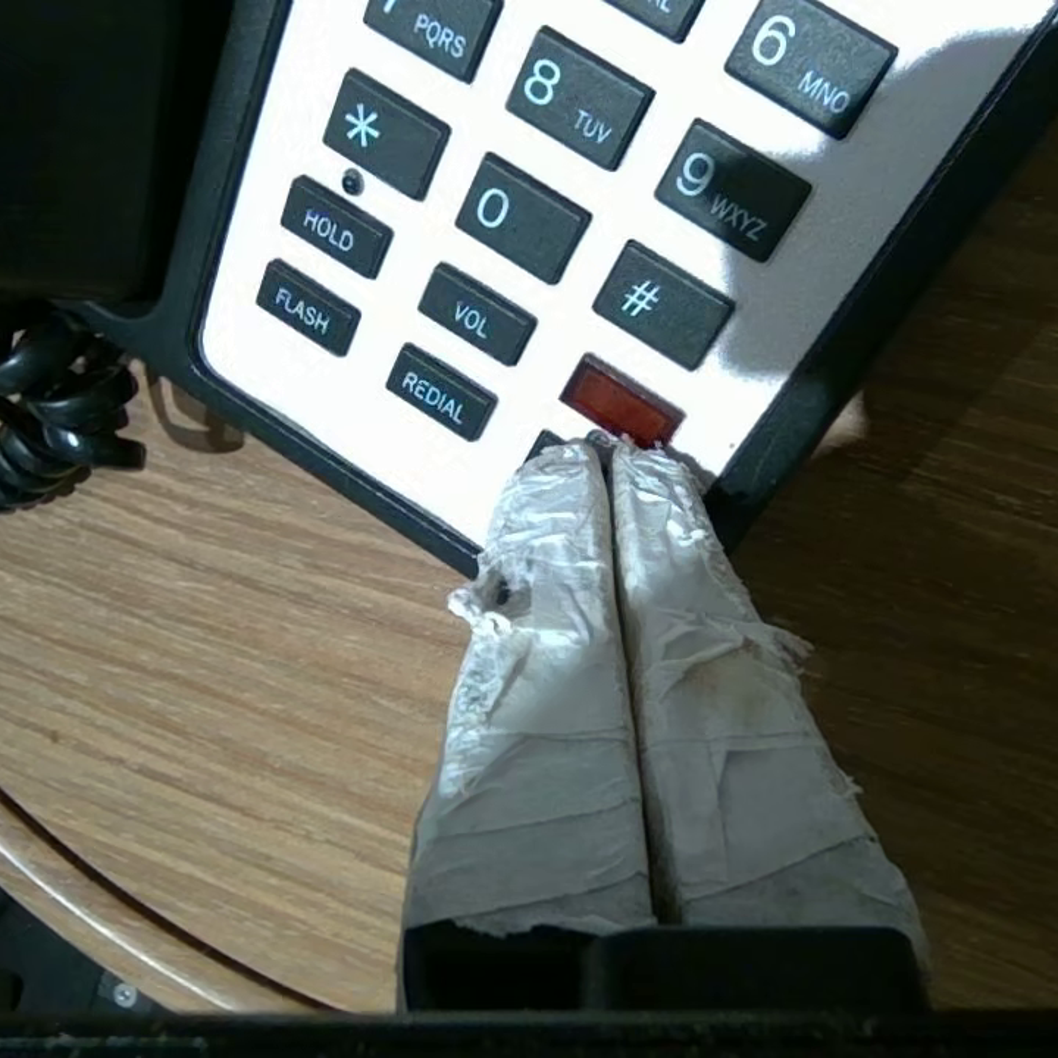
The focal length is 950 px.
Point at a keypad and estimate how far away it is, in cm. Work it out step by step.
Location: (579, 97)
Opposite edges: (522, 65), (634, 133)
Size in the image = sqrt((634 - 522)^2 + (133 - 65)^2) = 131 px
True size: about 1.4 cm
Distance = focal length * true size / size in the image = 950 * 1.4 / 131 = 10.2 cm
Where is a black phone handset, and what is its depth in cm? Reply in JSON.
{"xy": [50, 379], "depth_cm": 14.8}
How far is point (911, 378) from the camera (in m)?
0.135
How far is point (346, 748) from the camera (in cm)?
18.7
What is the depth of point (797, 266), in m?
0.101
